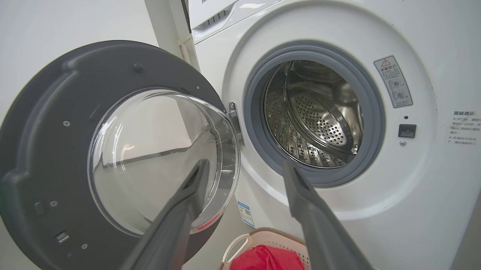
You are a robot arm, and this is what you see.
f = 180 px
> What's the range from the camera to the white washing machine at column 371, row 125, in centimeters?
About 30.9 centimeters
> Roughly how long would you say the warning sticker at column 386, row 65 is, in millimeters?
About 80 millimeters
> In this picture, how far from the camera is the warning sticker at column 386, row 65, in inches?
About 10.6 inches
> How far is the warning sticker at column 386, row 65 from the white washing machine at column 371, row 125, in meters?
About 0.097 meters
